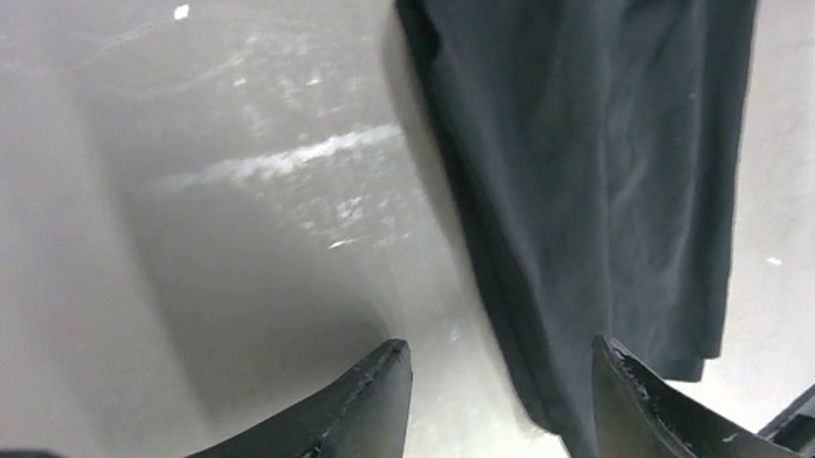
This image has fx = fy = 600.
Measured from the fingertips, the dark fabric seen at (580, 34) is 85 mm away.
